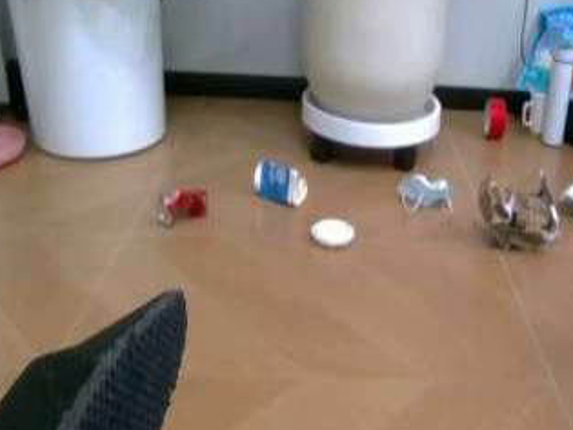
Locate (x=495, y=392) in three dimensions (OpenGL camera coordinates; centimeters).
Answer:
(33.8, -21.4, -89.5)

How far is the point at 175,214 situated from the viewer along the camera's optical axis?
1364 mm

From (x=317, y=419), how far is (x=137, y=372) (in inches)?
31.33

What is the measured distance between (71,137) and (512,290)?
115.4cm

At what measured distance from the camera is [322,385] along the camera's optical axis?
36.40 inches

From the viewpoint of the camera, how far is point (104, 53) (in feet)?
5.205

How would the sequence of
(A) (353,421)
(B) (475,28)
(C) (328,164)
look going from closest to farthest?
(A) (353,421) → (C) (328,164) → (B) (475,28)

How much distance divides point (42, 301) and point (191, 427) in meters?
0.420

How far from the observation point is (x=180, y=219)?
4.548 ft

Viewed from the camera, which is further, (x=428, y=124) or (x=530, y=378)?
(x=428, y=124)

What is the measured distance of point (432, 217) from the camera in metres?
1.398

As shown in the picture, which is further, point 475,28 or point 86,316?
point 475,28

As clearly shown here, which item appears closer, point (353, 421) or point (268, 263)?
point (353, 421)

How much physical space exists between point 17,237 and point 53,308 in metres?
0.267

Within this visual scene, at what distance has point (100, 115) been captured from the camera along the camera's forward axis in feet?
5.329

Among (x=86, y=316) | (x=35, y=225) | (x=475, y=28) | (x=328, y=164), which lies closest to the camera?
(x=86, y=316)

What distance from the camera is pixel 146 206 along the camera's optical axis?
1.432 metres

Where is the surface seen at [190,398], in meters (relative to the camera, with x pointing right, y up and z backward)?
(-0.145, -0.210, -0.907)

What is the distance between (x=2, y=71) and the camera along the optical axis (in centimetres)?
193.2

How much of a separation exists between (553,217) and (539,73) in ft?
2.188

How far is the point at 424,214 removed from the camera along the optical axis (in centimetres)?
140.9

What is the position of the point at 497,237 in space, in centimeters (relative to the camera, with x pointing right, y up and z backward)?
(47.2, -3.6, -125.9)

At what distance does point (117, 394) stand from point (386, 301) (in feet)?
3.447
